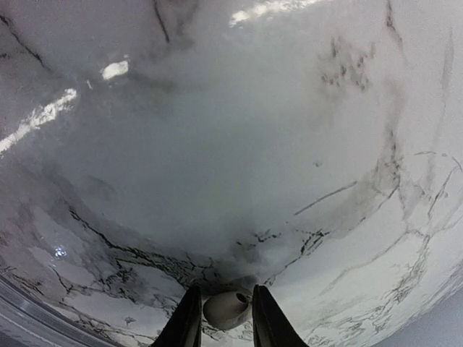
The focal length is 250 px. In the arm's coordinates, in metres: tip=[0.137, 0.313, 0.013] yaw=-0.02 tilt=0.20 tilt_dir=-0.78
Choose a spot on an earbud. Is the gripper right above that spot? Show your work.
Earbud: at (227, 310)
Going straight down, the gripper lands at: (228, 298)
Error right in the picture: about -0.002 m
Error up in the picture: about 0.005 m (measured parallel to the ground, though from here the point appears below the landing spot)
Picture right, in the arm's axes = (cos(yaw), sin(yaw)) = (cos(-0.02), sin(-0.02)) = (1.000, -0.020)
Picture up, in the arm's axes = (-sin(yaw), cos(yaw)) = (0.020, 1.000)
Move = error right * picture right + error up * picture up = -0.002 * (1.000, -0.020) + 0.005 * (0.020, 1.000) = (-0.002, 0.005) m
New position = tip + move = (0.137, 0.313) + (-0.002, 0.005) = (0.135, 0.318) m
Length of the move = sqrt((-0.002)^2 + 0.005^2) = 0.005 m
Lined up (within 0.02 m)? 0.005 < 0.02, so yes
